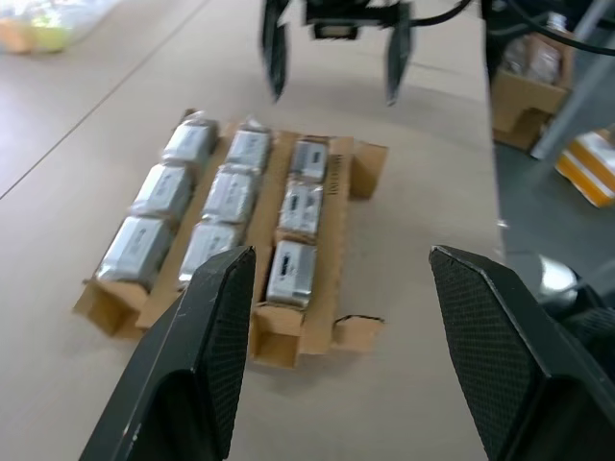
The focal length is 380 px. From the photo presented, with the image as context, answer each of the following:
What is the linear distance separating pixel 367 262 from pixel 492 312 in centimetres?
20.1

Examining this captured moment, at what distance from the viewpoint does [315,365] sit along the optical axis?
22.0cm

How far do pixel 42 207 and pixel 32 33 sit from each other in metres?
0.212

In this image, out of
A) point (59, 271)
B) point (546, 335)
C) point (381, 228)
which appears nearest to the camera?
point (546, 335)

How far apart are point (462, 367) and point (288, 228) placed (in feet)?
0.500

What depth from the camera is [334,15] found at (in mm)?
267

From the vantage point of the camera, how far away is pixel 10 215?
27.0cm

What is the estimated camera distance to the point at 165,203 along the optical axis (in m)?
0.234

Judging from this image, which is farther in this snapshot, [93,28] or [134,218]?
[93,28]

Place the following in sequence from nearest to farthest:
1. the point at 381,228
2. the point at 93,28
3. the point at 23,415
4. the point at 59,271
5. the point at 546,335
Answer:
1. the point at 546,335
2. the point at 23,415
3. the point at 59,271
4. the point at 381,228
5. the point at 93,28

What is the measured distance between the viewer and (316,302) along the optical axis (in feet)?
0.682

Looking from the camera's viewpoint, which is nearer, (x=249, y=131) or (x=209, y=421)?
(x=209, y=421)

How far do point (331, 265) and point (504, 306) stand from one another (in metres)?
0.157

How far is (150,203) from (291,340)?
12.0 centimetres

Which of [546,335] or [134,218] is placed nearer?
[546,335]

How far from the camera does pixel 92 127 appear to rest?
1.114 ft

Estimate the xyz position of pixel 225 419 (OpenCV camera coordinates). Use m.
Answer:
(-0.016, 0.035, 0.072)

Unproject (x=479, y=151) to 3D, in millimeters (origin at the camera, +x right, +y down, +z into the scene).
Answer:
(164, -79, 360)

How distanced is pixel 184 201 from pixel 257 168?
0.171 ft

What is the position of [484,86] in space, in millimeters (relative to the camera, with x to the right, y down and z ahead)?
(202, -168, 429)

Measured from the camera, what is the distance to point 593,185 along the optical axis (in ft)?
4.471

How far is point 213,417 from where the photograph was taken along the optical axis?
0.216 ft

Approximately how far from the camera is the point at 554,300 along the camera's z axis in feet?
1.218
